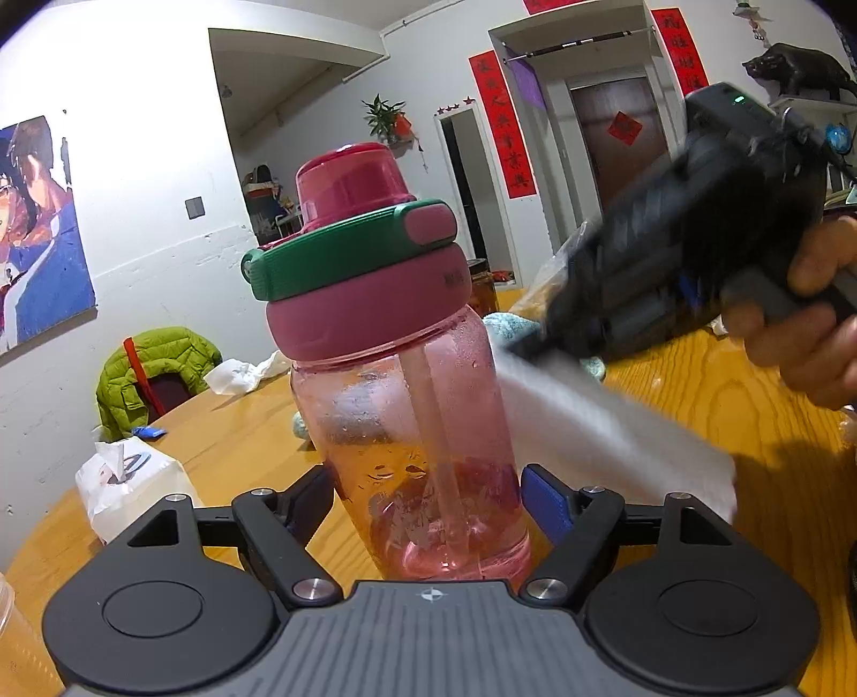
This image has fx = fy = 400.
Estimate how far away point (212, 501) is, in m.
0.308
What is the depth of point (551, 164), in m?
3.143
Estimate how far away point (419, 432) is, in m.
0.108
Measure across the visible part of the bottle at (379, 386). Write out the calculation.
True span ≈ 5.8 cm
Opposite edges: (304, 417), (488, 342)
Span in pixels = √((488 - 304)² + (417 - 342)²) = 199 px
